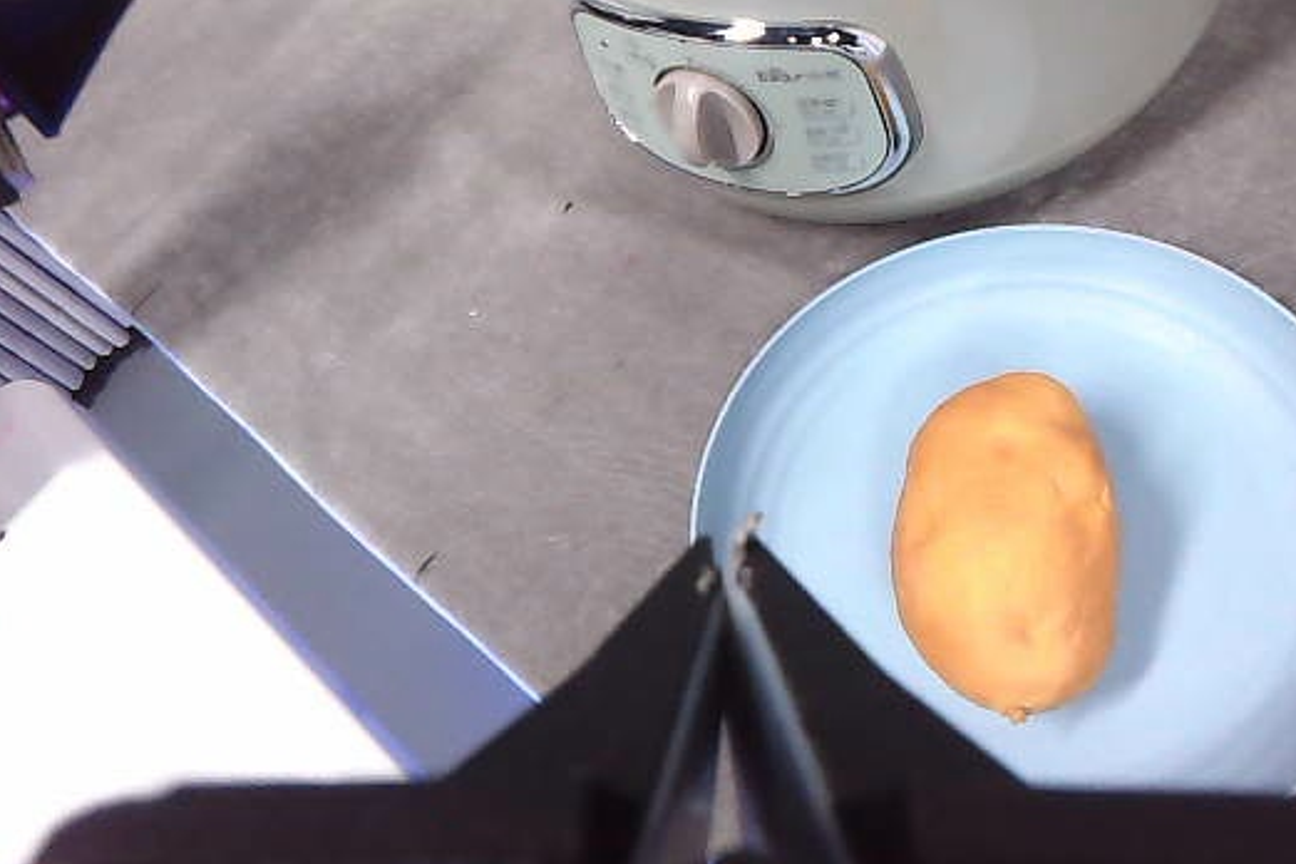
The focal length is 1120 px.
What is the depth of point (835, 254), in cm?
42.2
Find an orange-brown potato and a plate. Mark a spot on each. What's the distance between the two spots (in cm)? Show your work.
Orange-brown potato: at (1009, 507), depth ≈ 29.2 cm
Plate: at (1245, 445), depth ≈ 33.7 cm
Offset across the image ≈ 8.3 cm
Depth offset = 33.7 − 29.2 = 4.5 cm
Distance = √(offset across the image² + depth offset²) = √(8.3² + 4.5²) = 9.4 cm
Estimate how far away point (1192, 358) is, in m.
0.353
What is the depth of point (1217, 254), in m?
0.377
